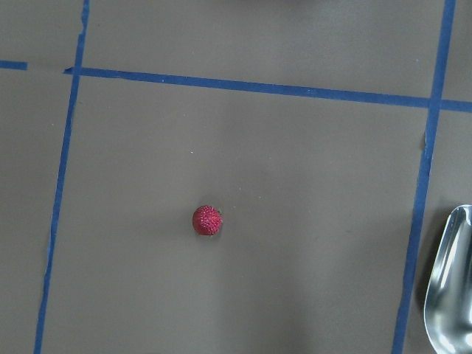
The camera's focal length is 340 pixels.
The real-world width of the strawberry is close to 3.2 centimetres.
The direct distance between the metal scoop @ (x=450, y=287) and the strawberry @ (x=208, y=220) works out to 24.0 centimetres.
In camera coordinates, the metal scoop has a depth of 31.9 centimetres.
